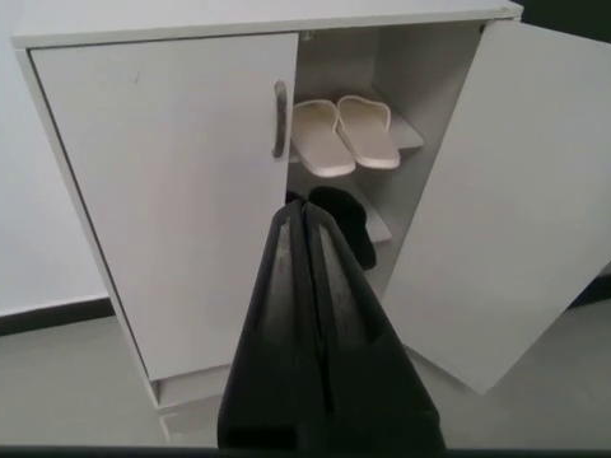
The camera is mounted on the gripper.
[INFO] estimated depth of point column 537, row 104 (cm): 51.4
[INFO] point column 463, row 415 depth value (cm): 95.7
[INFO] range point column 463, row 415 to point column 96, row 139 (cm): 93.3
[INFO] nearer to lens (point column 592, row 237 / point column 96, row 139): point column 96, row 139
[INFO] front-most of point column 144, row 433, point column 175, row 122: point column 175, row 122
